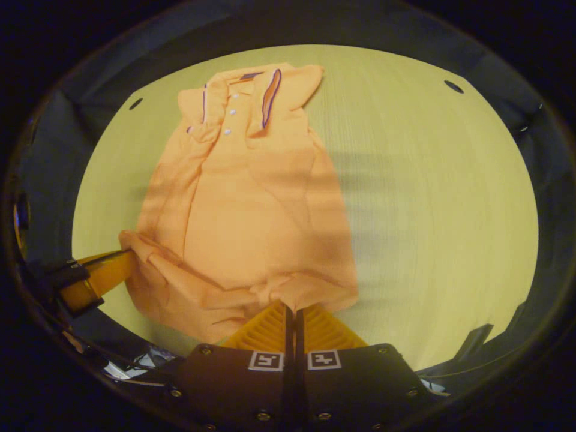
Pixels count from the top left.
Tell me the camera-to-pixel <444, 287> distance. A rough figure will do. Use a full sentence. Pixel <444, 287> appears at a camera distance of 15 centimetres.
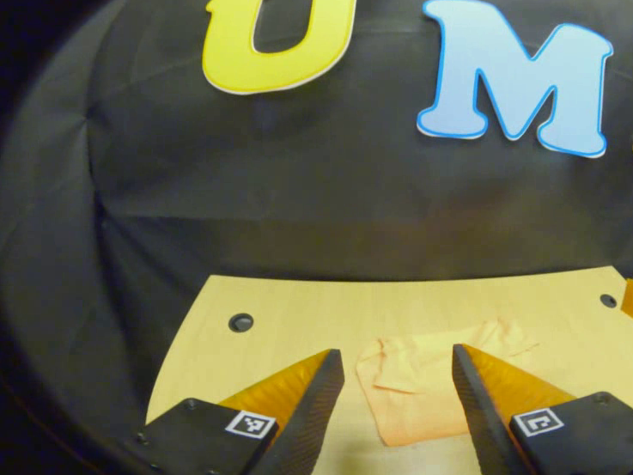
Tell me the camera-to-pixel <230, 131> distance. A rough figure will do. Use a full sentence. Pixel <230, 131> appears at a camera distance of 52 centimetres.
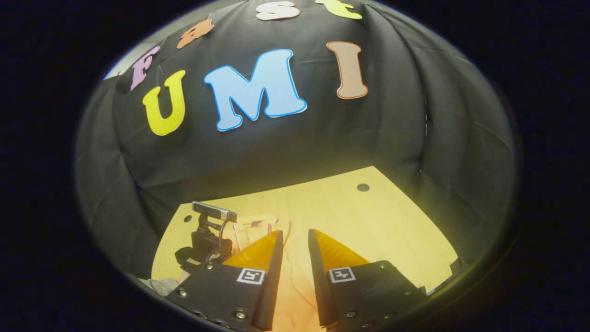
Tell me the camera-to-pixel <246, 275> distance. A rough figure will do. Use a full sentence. Pixel <246, 275> appears at a camera distance of 6 centimetres.
